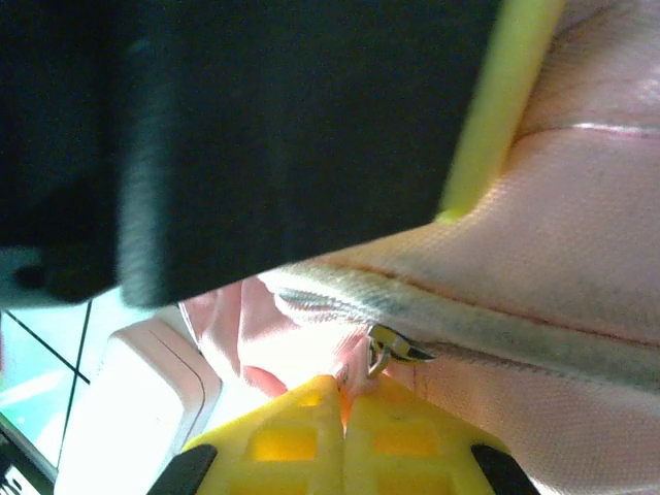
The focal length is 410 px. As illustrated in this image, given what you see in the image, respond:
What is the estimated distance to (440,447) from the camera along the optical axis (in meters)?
0.062

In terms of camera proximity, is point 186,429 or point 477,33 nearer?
point 477,33

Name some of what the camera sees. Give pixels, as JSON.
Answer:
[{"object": "student bag", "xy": [578, 237]}]

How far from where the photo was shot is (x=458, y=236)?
69 millimetres

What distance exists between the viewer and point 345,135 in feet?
0.137

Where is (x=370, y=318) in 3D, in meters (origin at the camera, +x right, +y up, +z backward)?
(0.007, -0.012, -0.074)

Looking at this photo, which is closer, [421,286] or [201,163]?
[201,163]

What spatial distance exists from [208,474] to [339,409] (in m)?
0.026

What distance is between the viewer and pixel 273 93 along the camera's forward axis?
3.7 centimetres

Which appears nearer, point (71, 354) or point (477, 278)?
point (477, 278)

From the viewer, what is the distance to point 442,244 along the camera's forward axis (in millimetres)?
69

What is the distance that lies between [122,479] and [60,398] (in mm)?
106

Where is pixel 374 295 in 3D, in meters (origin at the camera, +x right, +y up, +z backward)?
(0.008, -0.008, -0.071)

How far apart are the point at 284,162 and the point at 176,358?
221mm

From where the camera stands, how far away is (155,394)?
226 millimetres

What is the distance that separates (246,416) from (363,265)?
0.034 m

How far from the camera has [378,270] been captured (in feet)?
0.238

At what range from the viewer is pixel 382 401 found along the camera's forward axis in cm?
7.8
